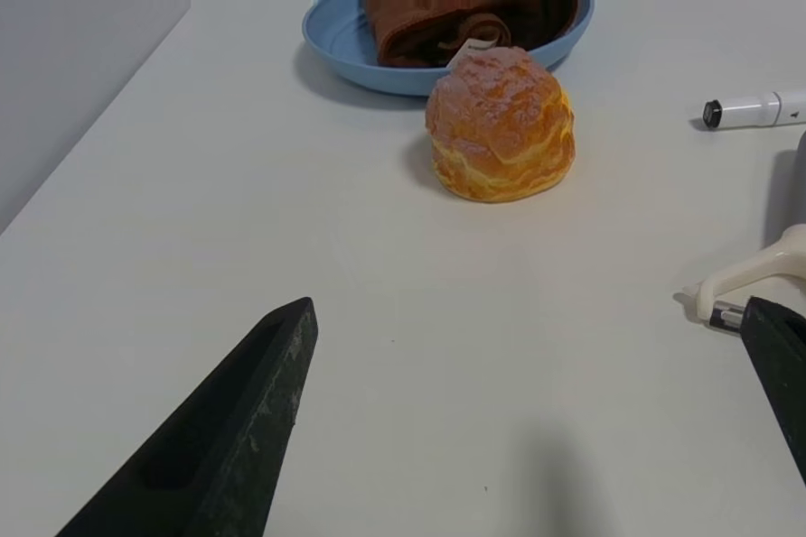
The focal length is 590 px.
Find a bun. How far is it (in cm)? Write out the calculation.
Pixel: (500, 115)
Opposite edges: (487, 50), (513, 199)
Apparent size = sqrt((513 - 487)**2 + (199 - 50)**2) = 151 px
Physical size ~ 6.9 cm
Distance from the camera = focal length * physical size / apparent size = 590 * 6.9 / 151 = 27.0 cm
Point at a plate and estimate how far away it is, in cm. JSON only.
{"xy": [334, 25], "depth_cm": 41.8}
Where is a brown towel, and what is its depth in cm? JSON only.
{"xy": [423, 28], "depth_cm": 33.1}
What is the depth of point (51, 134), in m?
0.359
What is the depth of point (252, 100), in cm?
38.8
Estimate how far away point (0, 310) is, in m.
0.263
